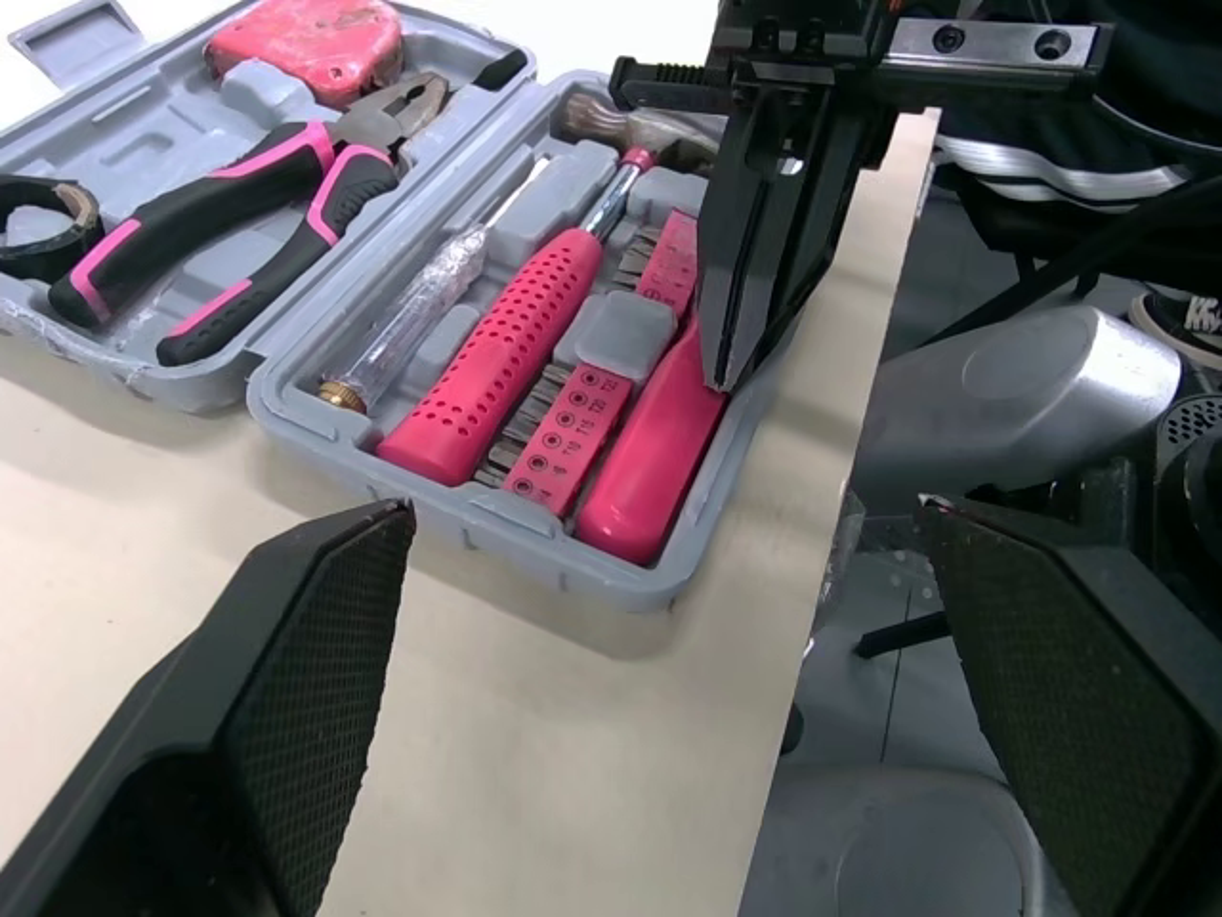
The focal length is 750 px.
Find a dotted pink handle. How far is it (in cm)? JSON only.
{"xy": [443, 438], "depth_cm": 18.2}
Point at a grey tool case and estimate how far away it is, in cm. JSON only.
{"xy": [142, 128], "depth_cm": 25.2}
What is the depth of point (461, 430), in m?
0.19
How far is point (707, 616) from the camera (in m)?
0.18
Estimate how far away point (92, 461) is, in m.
0.19
